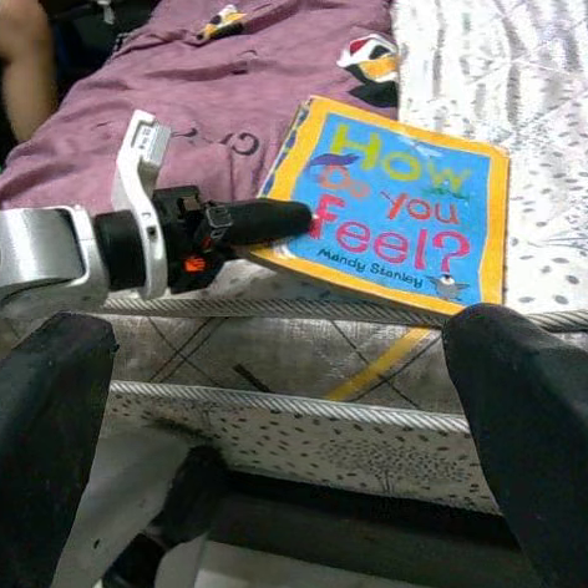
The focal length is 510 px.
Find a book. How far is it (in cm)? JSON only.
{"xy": [406, 199], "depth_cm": 35.6}
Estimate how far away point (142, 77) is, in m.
0.666
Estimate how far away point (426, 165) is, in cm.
38.1
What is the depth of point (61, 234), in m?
0.256
